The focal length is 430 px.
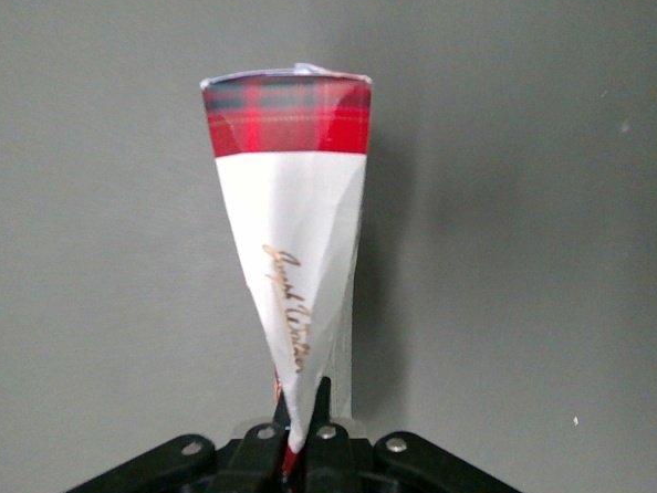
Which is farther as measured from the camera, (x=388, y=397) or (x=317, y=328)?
(x=388, y=397)

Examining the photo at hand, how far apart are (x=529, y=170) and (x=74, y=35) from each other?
0.928ft

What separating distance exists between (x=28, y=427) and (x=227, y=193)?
0.280m

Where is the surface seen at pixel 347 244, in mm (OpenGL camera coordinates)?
(6, 0, -122)

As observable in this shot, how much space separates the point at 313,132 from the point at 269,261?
36 mm

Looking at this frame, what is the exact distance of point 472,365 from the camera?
11.49 inches

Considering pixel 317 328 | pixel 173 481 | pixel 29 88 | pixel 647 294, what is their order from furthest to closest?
pixel 647 294
pixel 29 88
pixel 317 328
pixel 173 481

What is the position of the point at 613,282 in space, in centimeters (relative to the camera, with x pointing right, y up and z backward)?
(19.3, -2.4, -28.5)

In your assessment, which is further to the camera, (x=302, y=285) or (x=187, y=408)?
(x=187, y=408)

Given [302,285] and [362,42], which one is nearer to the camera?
[302,285]

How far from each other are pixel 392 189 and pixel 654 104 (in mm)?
172

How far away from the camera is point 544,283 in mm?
284

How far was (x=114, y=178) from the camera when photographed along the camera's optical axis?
0.264 meters

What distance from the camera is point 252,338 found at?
28.4 cm

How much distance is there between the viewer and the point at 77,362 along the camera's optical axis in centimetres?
28.3

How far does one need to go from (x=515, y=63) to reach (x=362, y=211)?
129 mm

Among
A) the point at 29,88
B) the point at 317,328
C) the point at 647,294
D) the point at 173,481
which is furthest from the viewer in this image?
the point at 647,294

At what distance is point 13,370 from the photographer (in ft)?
0.930

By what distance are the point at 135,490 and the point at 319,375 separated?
5.2 cm

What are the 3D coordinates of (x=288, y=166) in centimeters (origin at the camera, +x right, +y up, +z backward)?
(-1.1, 2.1, -11.5)

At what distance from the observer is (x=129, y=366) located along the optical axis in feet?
0.934

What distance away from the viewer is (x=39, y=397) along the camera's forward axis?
0.287m

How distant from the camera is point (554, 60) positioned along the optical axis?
0.260 metres
